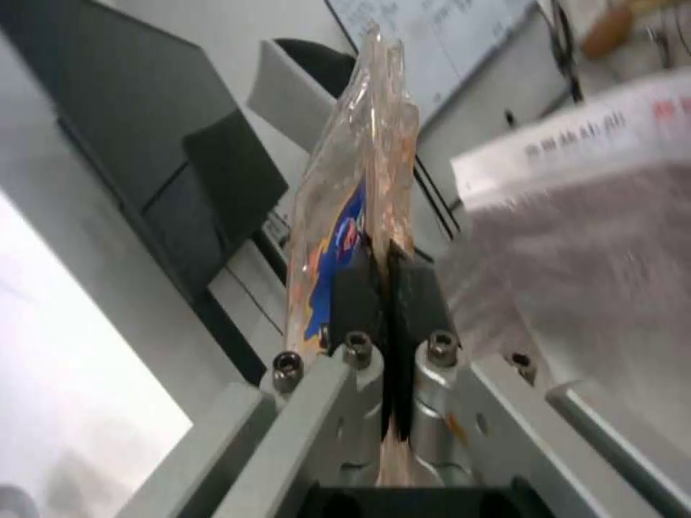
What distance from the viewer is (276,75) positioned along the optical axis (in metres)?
1.45

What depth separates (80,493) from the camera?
82.8cm

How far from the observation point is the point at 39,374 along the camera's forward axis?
753 mm

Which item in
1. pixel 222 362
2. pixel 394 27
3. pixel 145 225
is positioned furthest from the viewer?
pixel 394 27

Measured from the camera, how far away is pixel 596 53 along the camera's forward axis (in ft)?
5.01

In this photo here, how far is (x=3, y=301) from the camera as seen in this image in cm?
71.3

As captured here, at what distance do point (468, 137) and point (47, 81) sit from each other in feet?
9.17

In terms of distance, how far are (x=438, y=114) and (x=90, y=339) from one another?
8.733 feet

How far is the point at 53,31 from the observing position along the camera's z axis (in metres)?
0.67

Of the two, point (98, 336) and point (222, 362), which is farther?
point (222, 362)

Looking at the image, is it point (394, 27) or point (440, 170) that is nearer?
point (394, 27)

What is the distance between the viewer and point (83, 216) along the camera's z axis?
78.8 cm

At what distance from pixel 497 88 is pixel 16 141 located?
294.3 centimetres

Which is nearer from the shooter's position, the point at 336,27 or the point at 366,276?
the point at 366,276

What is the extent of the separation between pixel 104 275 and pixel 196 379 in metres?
0.27

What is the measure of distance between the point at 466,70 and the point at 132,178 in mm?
2485

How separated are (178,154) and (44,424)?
549 millimetres

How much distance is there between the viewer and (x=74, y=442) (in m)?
0.80

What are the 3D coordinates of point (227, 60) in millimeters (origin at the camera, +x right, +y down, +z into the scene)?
(-857, -1057, 2505)

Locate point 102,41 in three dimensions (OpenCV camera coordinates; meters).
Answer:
(-0.560, -0.370, 0.795)

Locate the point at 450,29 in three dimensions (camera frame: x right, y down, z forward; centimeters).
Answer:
(74.7, -123.3, 252.4)

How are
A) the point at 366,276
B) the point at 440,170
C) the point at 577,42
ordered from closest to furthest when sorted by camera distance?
1. the point at 366,276
2. the point at 577,42
3. the point at 440,170

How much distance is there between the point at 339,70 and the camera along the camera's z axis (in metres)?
1.60
